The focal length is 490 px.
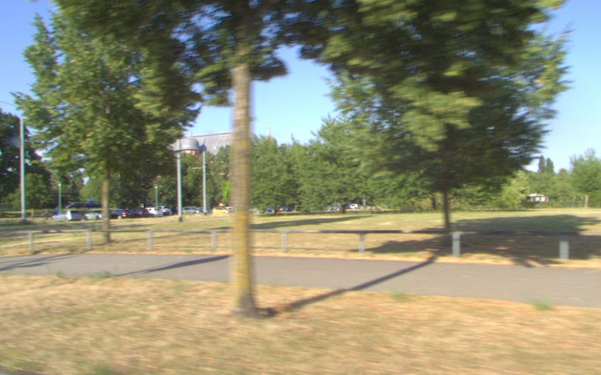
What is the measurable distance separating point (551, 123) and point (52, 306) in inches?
495

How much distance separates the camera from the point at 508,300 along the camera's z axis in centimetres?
712

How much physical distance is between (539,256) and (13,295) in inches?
436

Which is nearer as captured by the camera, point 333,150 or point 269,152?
point 333,150

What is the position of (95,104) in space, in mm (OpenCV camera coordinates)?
(-6637, -2562, 16553)

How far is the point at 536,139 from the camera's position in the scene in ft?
41.8

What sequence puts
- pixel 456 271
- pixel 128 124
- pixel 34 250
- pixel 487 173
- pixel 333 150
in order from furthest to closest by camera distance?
pixel 333 150, pixel 128 124, pixel 34 250, pixel 487 173, pixel 456 271

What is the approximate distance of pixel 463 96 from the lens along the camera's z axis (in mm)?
7396

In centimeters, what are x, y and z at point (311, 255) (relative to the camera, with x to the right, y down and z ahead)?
(30, 171, 1282)

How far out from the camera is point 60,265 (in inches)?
501

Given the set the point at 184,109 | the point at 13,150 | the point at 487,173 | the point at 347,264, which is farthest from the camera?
the point at 13,150

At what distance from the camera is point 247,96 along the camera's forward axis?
6.48m

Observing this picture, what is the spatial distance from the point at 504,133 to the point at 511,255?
9.44ft

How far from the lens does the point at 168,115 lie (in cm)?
862

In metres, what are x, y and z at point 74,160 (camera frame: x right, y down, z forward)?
(-8.34, -0.94, 18.72)

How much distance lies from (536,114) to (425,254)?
4396 millimetres

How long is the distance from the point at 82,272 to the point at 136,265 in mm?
1269

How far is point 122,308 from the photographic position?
24.1ft

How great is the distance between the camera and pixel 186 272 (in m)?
10.9

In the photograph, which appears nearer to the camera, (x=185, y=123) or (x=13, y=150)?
(x=185, y=123)

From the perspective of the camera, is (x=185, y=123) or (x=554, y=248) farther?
(x=185, y=123)

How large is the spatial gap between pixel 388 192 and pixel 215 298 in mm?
31724

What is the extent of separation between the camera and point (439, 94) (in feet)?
21.0
